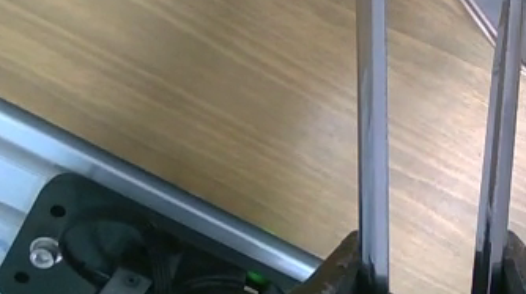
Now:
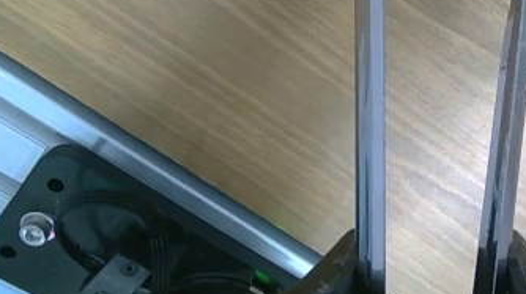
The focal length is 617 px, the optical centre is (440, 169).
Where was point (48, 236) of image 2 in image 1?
[56, 258]
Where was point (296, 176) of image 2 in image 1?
[275, 181]
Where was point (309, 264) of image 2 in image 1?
[301, 264]
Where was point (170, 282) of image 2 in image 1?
[171, 289]
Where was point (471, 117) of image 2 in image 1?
[427, 108]
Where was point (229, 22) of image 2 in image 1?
[196, 47]
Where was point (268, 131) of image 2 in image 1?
[243, 142]
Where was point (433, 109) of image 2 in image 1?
[391, 105]
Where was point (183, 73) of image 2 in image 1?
[160, 97]
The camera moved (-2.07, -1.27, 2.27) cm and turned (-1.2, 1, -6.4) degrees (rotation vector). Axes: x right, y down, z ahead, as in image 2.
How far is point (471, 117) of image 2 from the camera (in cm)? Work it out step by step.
Same point in image 1: (427, 108)
Lens distortion: small
Corrected for the turn = (427, 108) rotated by (1.2, -1, 6.4) degrees = (424, 93)
Parallax in x = 424 - 471 = -47 px
Pixels from centre = 424 - 440 = -16 px
Depth = (focal length * move right - pixels from centre * move ahead) / parallax = (617 * (-2.07) - (-16) * 2.27) / (-47) = (-1277.19 - (-36.32)) / (-47) = -1240.87 / (-47) = 26.4 cm
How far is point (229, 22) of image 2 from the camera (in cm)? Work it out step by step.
Same point in image 1: (196, 47)
Lens distortion: small
Corrected for the turn = (196, 47) rotated by (1.2, -1, 6.4) degrees = (198, 5)
Parallax in x = 198 - 229 = -31 px
Pixels from centre = 198 - 440 = -242 px
Depth = (focal length * move right - pixels from centre * move ahead) / parallax = (617 * (-2.07) - (-242) * 2.27) / (-31) = (-1277.19 - (-549.34)) / (-31) = -727.85 / (-31) = 23.5 cm
